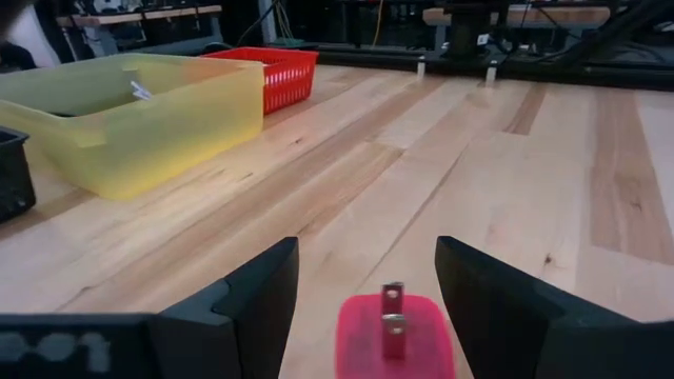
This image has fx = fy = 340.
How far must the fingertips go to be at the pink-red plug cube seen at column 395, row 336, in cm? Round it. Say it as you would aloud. Three centimetres.
